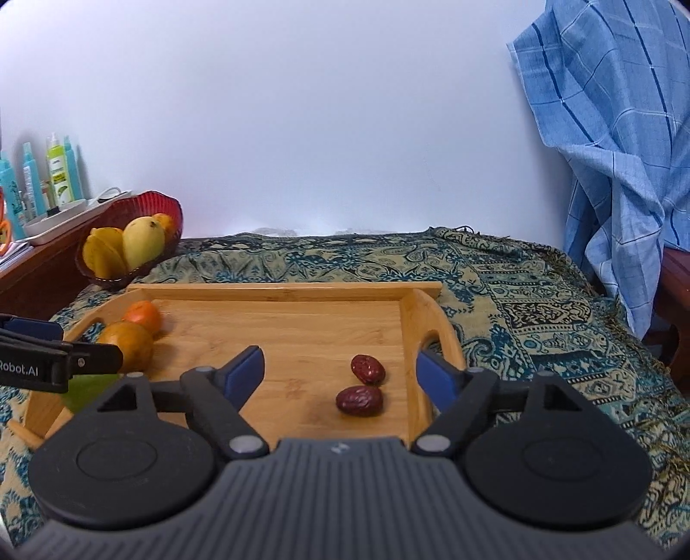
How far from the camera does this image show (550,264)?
417mm

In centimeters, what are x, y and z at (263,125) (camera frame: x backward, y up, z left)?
(-57.9, 29.9, 15.5)

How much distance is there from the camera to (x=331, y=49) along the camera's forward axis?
49.8cm

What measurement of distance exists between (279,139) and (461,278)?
43.7 centimetres

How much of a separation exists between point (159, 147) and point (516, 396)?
2.577ft

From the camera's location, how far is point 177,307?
0.342 metres

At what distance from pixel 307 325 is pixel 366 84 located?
46.7cm

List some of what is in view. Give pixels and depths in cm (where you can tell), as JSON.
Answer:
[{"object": "larger yellow-orange fruit", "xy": [127, 345], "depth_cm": 22.2}, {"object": "green apple", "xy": [86, 390]}, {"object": "red bowl", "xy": [142, 203], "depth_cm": 55.0}, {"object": "wooden tray", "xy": [285, 290], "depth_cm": 33.8}, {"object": "blue checked cloth", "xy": [613, 151]}]

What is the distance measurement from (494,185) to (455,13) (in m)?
0.362

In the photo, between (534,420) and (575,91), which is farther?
(575,91)

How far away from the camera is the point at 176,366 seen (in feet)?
0.838

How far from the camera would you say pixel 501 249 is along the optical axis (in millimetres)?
452

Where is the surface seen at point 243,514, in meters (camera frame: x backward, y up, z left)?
(-0.038, -0.037, 0.015)

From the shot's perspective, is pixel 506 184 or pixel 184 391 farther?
pixel 506 184

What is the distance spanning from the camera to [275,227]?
2.207 feet

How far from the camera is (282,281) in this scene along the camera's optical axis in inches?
16.18

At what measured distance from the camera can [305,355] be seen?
0.265m

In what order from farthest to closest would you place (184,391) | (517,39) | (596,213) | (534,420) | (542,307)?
1. (596,213)
2. (517,39)
3. (542,307)
4. (184,391)
5. (534,420)
